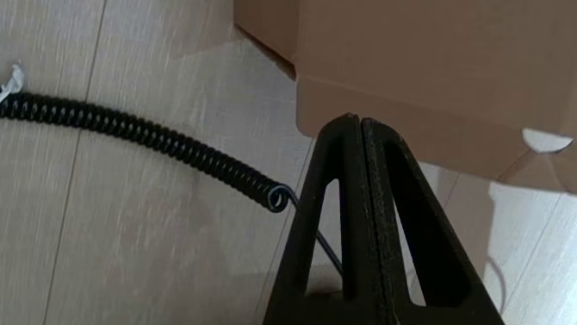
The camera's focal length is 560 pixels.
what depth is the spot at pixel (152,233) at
about 0.522 m
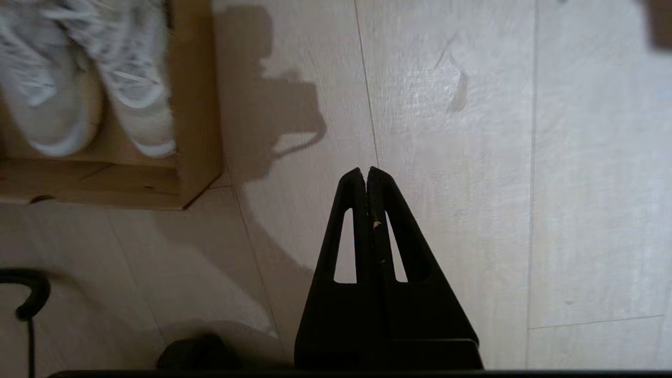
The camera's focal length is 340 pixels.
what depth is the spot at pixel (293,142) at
about 0.459 m
